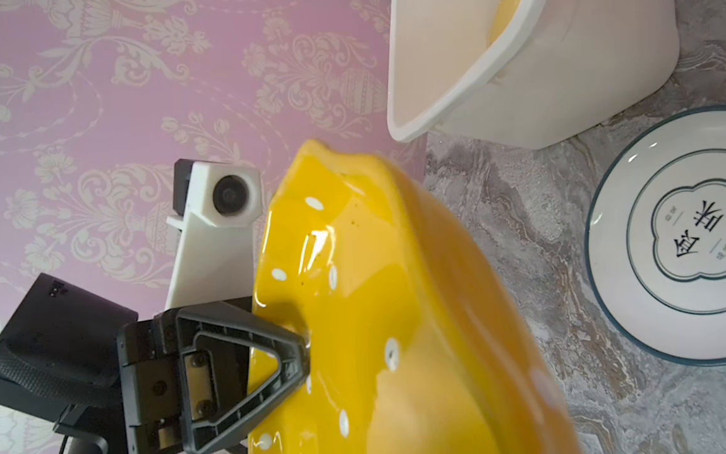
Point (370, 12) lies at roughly eighty-two centimetres from the camera.
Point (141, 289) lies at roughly sixty-eight centimetres from the camera.
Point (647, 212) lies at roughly thirty-five centimetres from the camera.
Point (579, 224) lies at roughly forty-two centimetres from the camera.
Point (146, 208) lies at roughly sixty-eight centimetres from the camera.
